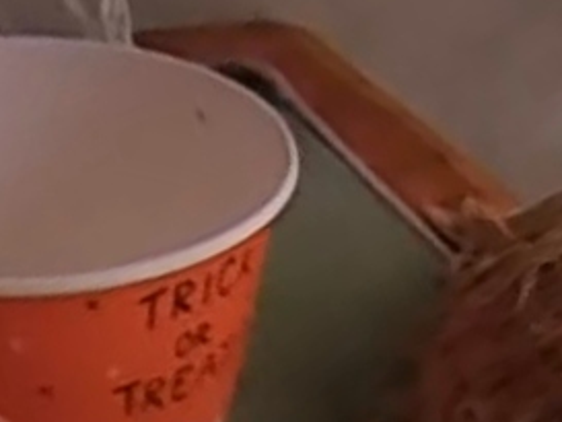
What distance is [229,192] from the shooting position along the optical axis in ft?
1.897

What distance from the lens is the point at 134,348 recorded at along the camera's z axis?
1.536 ft

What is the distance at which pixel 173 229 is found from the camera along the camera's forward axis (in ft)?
1.905

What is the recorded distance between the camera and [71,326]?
1.481 ft

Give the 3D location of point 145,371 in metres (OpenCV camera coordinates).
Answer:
(-0.041, 0.048, 0.476)

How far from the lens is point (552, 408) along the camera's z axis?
0.544 metres

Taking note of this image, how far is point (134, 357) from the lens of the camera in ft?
1.541

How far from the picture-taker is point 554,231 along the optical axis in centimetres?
58.4

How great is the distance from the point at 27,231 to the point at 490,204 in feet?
0.981

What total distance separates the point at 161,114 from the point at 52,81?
0.040m

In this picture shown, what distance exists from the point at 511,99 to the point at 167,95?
22.73 inches

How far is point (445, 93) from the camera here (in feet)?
3.543

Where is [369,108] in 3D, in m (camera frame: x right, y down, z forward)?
(0.047, -0.055, 0.869)

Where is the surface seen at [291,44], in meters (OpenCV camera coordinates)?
(0.006, -0.097, 0.943)

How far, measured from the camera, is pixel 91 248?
1.899 ft
